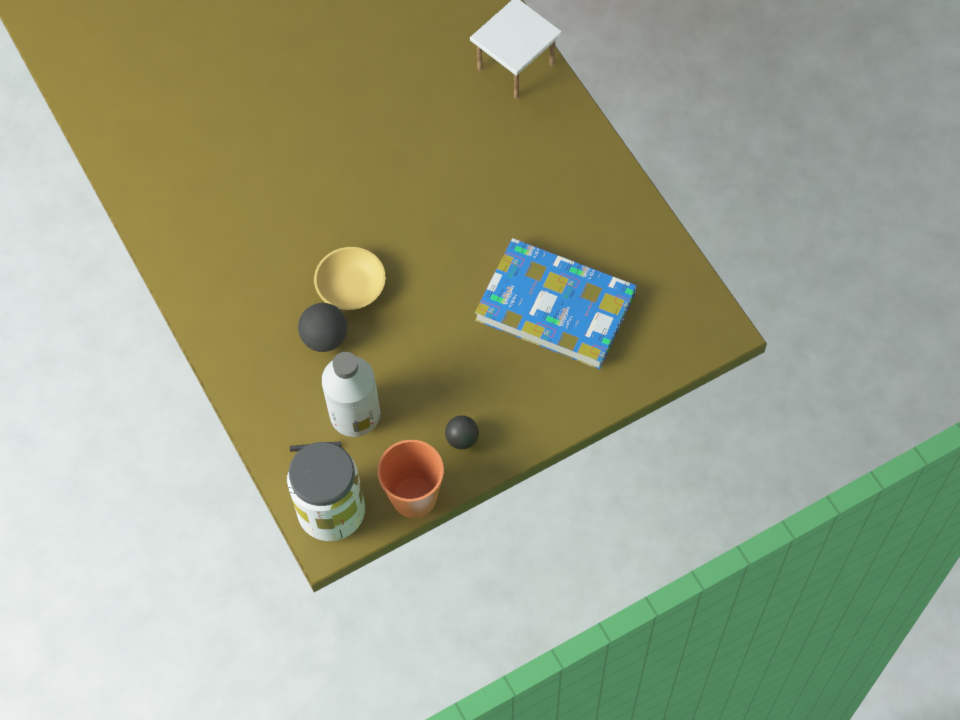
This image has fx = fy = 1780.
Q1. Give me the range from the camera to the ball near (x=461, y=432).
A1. approximately 7.2 feet

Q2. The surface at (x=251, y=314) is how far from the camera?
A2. approximately 7.6 feet

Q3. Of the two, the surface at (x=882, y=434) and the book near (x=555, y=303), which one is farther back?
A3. the surface at (x=882, y=434)

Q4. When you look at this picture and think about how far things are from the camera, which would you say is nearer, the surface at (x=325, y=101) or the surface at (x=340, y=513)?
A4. the surface at (x=340, y=513)

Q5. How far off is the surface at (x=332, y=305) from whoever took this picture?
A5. approximately 7.5 feet

